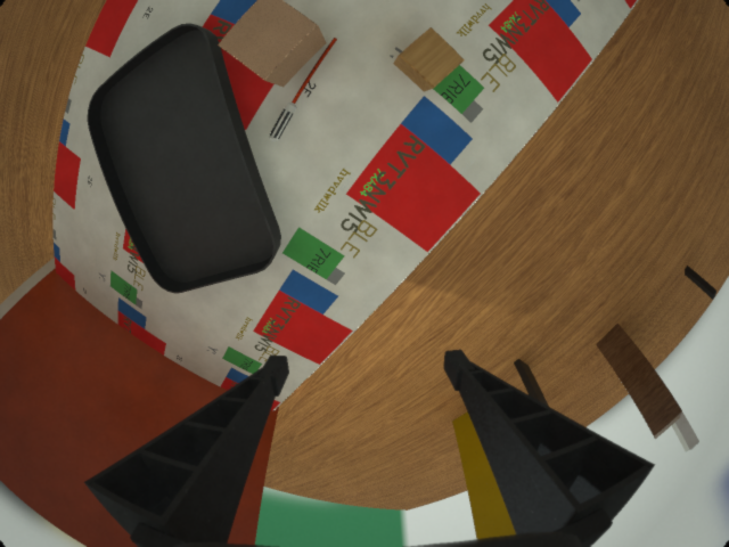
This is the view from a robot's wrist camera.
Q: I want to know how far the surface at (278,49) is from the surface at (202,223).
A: approximately 0.239m
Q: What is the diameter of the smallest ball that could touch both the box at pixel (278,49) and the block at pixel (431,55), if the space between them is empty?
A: approximately 0.074m
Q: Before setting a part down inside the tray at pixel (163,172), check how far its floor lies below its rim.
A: approximately 0.025m
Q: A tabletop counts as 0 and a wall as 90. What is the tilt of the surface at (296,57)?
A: approximately 90°
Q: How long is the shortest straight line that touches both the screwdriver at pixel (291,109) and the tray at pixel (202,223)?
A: approximately 0.028m
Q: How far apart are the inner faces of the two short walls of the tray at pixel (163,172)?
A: approximately 0.321m
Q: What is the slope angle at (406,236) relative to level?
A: approximately 0°
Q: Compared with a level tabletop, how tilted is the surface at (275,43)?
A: approximately 0°
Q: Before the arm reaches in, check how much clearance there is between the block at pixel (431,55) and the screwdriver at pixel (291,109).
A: approximately 0.064m
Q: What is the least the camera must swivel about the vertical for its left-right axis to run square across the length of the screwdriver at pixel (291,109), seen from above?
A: approximately 34°
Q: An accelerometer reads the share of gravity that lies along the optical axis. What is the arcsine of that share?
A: approximately 59°
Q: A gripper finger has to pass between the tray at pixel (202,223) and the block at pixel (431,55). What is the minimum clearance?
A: approximately 0.177m
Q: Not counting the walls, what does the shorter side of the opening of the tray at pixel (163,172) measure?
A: approximately 0.216m
